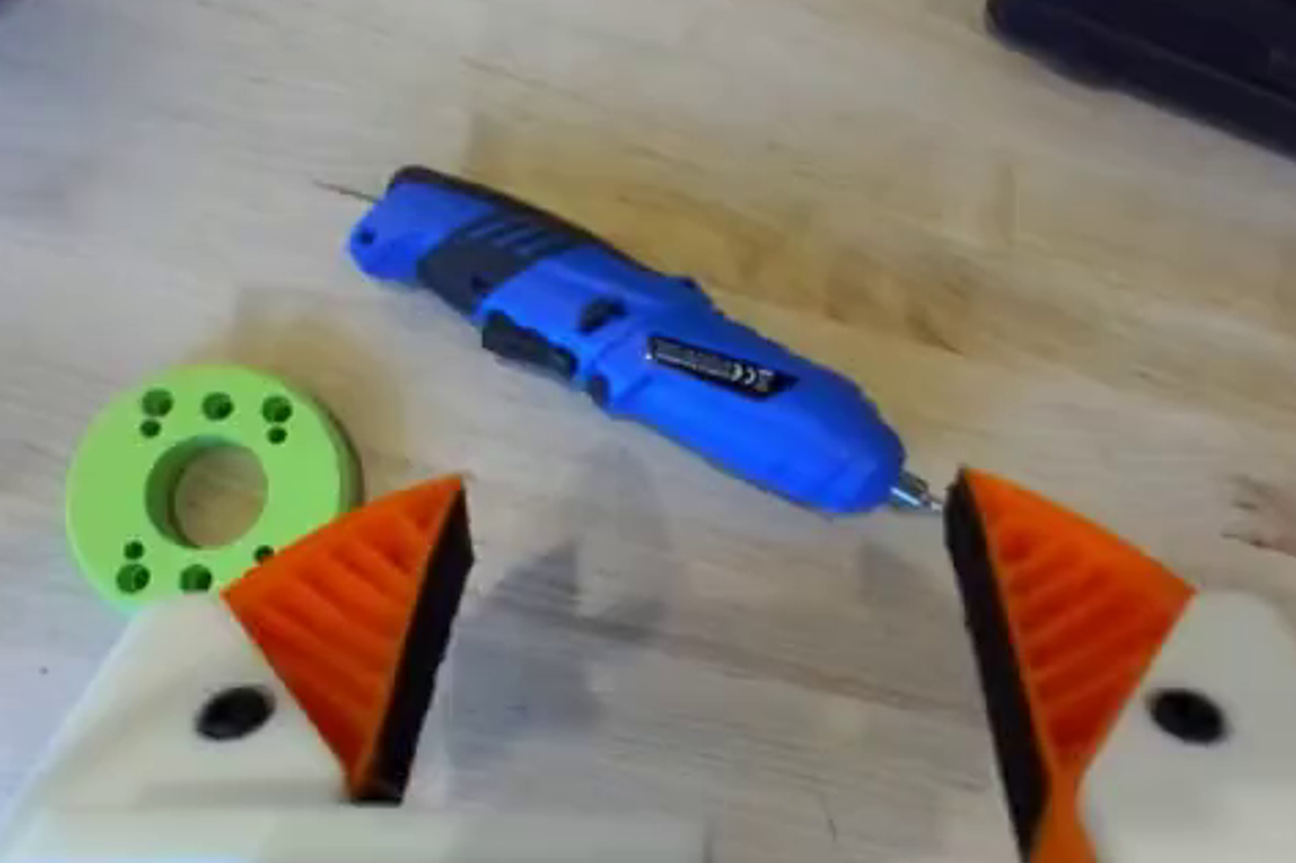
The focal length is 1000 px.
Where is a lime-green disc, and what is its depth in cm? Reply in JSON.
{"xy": [201, 406], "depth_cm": 33.6}
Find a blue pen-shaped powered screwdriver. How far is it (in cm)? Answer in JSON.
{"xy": [615, 324], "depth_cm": 33.8}
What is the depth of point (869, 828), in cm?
35.2
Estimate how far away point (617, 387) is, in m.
0.338
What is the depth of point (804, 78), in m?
0.410
